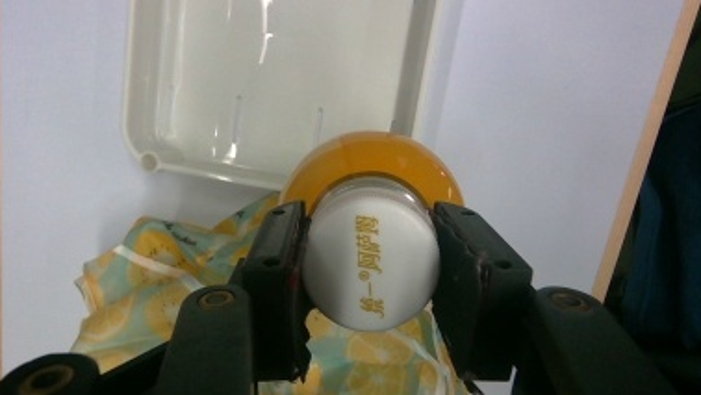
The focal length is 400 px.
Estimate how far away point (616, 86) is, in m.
0.279
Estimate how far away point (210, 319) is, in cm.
6.8
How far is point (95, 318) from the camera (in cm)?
26.3
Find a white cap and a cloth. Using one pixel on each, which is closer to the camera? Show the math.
White cap: at (371, 254), depth ≈ 9.1 cm
Cloth: at (379, 394), depth ≈ 29.8 cm
Depths: 9.1 < 29.8
Closer: white cap
